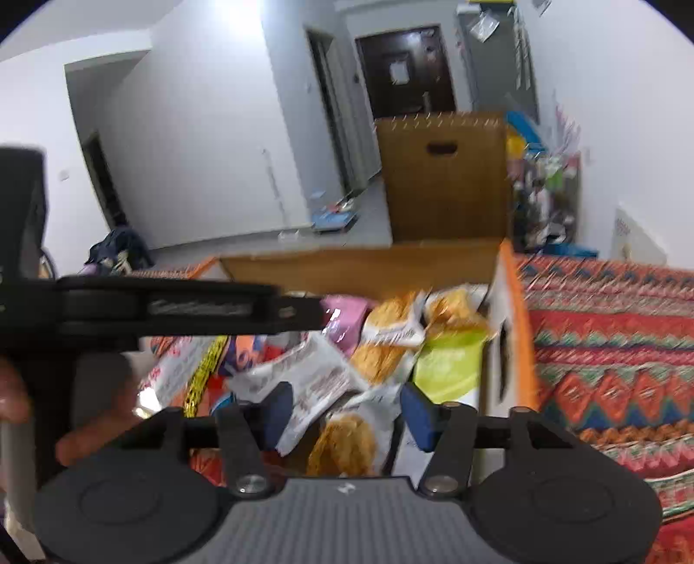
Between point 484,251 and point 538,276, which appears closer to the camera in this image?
point 484,251

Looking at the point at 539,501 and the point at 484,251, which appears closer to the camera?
the point at 539,501

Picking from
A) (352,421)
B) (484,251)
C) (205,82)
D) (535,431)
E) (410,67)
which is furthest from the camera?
(410,67)

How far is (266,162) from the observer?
2482 millimetres

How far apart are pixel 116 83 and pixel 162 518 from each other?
14.550ft

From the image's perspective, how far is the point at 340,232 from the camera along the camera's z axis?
8.853ft

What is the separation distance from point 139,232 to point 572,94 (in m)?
4.679

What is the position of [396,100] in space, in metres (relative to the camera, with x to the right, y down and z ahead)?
(0.651, -2.894, 3.668)

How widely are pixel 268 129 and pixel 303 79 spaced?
2.315 ft

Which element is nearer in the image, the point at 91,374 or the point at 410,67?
the point at 91,374

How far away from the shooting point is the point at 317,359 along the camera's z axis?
8.57 inches

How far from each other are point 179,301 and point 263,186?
9.383 ft

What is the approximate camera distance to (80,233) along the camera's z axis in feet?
6.192

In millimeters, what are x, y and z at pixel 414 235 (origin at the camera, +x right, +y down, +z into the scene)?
(204, -240, 964)

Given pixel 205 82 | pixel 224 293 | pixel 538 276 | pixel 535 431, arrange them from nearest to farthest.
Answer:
pixel 535 431 → pixel 224 293 → pixel 538 276 → pixel 205 82

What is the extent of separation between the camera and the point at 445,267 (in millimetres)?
280

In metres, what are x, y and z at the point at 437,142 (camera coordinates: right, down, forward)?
(0.257, -0.494, 0.811)

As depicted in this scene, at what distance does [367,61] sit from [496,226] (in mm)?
4087

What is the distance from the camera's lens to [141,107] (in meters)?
2.426

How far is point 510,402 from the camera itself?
14.6 cm

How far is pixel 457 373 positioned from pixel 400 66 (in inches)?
181.54

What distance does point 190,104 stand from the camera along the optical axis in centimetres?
229.3

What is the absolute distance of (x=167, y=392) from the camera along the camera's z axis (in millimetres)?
229
